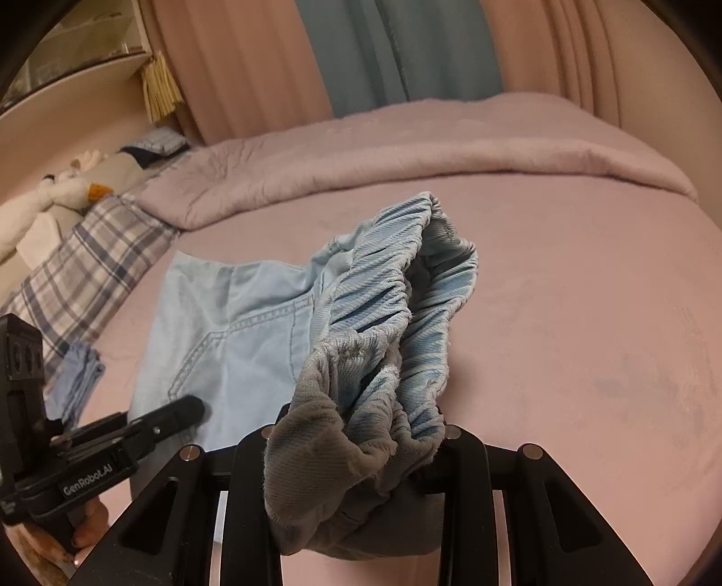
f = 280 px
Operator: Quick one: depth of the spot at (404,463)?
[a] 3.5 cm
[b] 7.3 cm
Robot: b
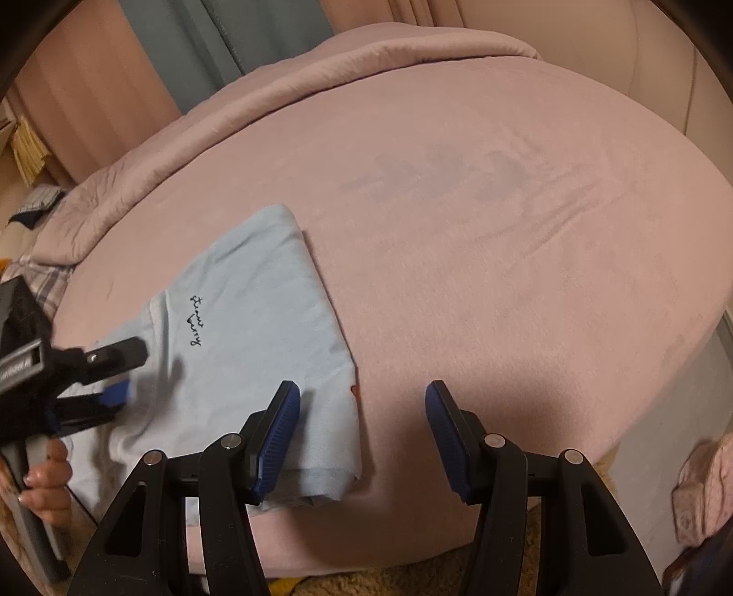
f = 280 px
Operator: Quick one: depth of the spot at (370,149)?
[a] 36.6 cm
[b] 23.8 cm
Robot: b
